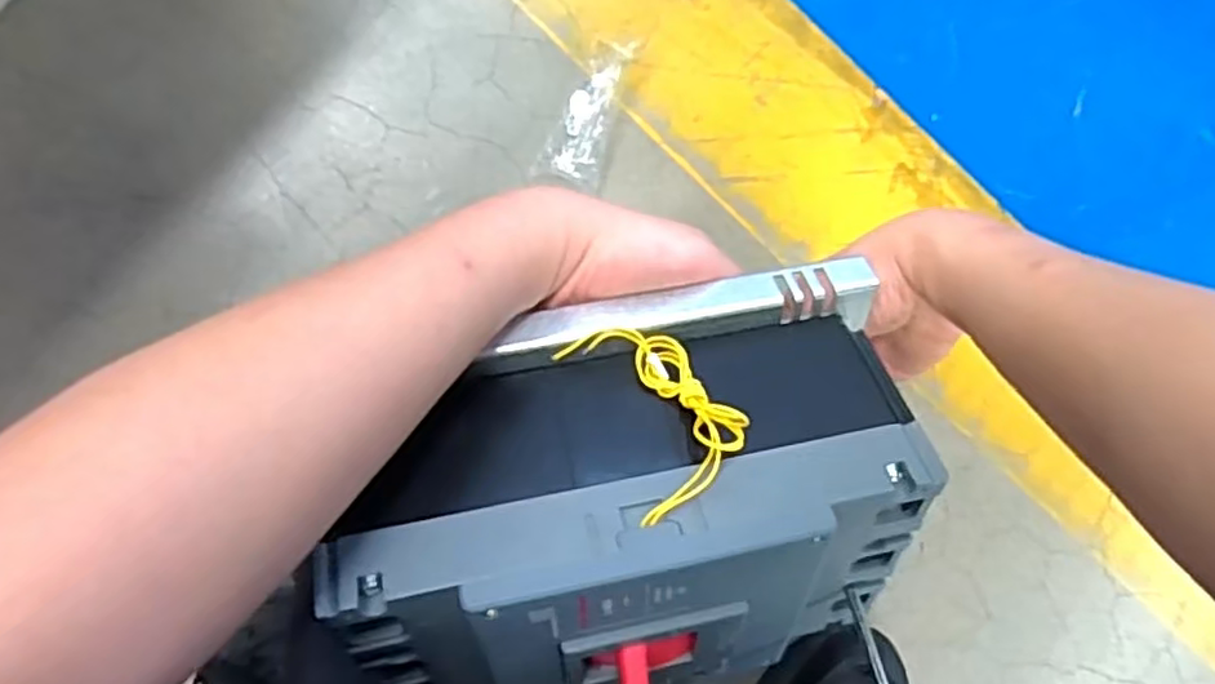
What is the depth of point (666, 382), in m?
0.337
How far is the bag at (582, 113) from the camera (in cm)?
57.5
